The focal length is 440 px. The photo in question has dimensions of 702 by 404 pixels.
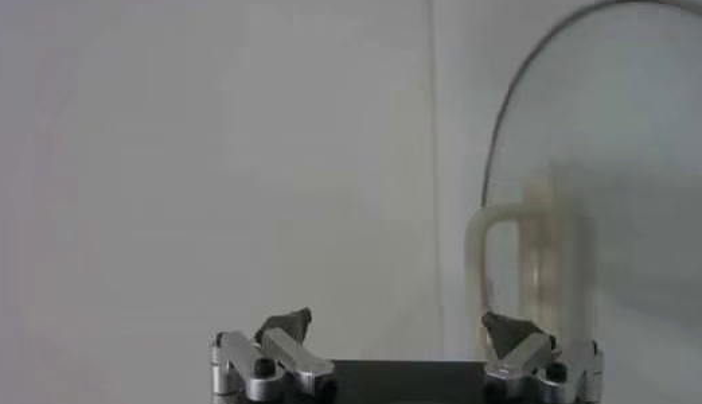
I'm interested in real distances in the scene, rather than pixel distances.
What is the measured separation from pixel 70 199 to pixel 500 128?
0.457 metres

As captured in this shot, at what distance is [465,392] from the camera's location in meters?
0.146

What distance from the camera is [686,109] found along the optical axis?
0.569ft

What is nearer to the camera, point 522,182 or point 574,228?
point 574,228

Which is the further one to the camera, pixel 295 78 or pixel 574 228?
pixel 295 78

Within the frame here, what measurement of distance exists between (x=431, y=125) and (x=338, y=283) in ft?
0.719

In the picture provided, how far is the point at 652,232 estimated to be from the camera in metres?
0.197

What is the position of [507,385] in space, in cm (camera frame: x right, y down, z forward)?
(5.2, 6.1, 14.1)

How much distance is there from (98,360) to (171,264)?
0.139 metres

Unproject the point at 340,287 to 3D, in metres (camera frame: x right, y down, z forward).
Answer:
(-0.011, 0.104, 0.538)

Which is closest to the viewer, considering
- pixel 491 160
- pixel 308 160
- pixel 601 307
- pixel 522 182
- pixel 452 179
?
pixel 601 307

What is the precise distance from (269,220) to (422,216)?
0.183 meters

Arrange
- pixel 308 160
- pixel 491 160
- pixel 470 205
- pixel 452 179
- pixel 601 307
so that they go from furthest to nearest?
pixel 308 160, pixel 452 179, pixel 470 205, pixel 491 160, pixel 601 307

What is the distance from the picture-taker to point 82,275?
1.678ft

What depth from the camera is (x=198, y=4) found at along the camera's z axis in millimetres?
491

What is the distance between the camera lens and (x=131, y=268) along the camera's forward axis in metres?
0.515

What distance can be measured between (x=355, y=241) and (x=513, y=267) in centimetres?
24.2

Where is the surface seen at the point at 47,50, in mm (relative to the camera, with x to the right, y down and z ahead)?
(-315, -157, 483)

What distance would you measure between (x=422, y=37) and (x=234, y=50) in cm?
21.4

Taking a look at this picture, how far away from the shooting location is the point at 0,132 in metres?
0.488

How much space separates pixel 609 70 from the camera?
0.708 feet

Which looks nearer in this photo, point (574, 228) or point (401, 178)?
point (574, 228)

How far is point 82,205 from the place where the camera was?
0.504 m
